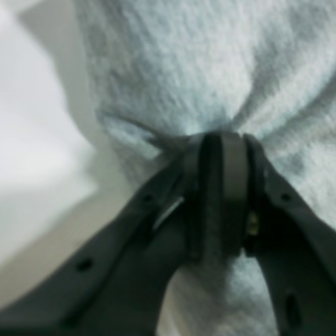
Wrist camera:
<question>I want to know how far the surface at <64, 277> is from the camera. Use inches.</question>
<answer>about 2.4 in</answer>
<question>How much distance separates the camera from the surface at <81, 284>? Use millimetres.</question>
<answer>about 59 mm</answer>
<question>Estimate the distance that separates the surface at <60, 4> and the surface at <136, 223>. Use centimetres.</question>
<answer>about 9.6 cm</answer>
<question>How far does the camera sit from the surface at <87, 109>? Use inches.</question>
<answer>about 4.7 in</answer>
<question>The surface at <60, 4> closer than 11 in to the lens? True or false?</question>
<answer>true</answer>
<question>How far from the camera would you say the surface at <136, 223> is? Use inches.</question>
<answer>about 2.9 in</answer>
